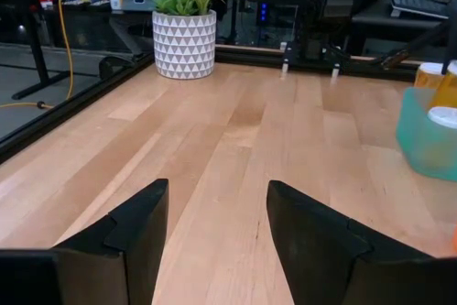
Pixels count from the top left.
1. lateral offset of the white cap located at [451, 117] from the gripper fingers? A rough figure will do. Reply in plain English.
For the white cap located at [451, 117]: 272 mm to the right.
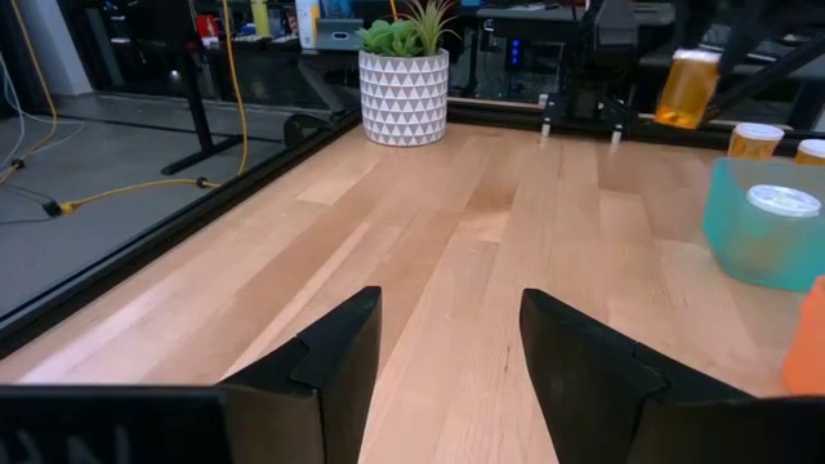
2. lateral offset of the white cap located at [780, 200] from the gripper fingers? A rough figure will do. Reply in plain English.
For the white cap located at [780, 200]: 271 mm to the right.
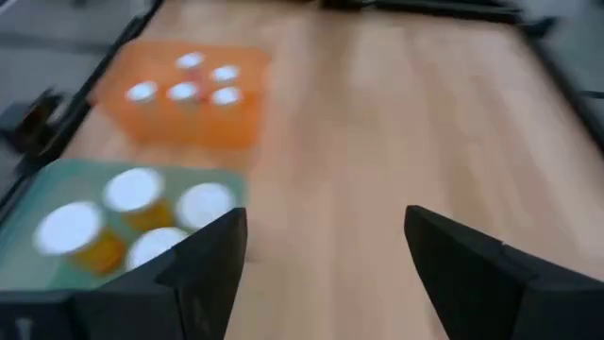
3. lateral offset of the teal tray located at [72, 179] from the gripper fingers? A rough figure will do. Reply in plain English.
For the teal tray located at [72, 179]: 271 mm to the left.
